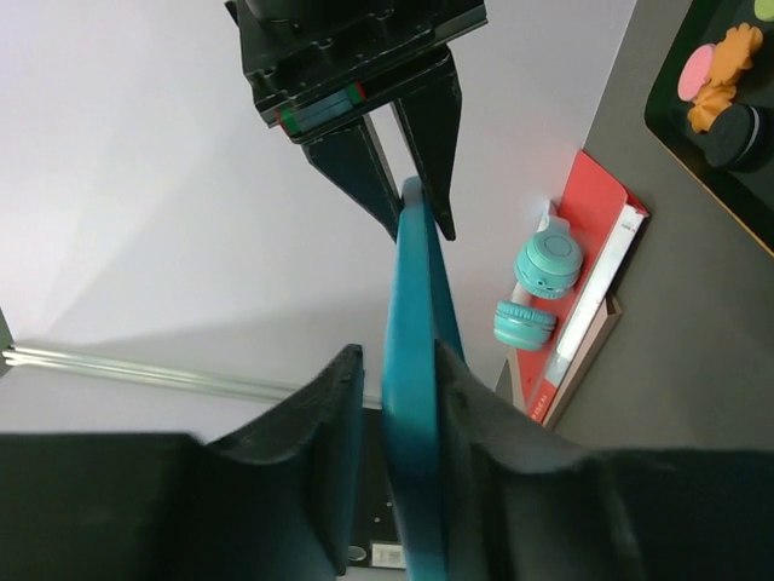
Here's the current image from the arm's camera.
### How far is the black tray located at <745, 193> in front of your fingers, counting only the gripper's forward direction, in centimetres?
18.7 centimetres

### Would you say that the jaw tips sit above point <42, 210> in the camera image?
no

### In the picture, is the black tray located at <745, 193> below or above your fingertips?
above

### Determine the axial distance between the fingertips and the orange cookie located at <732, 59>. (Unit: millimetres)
276 millimetres

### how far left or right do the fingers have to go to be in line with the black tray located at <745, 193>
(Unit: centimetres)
right 24.6 centimetres

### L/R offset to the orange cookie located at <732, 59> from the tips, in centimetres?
right 24.8 centimetres

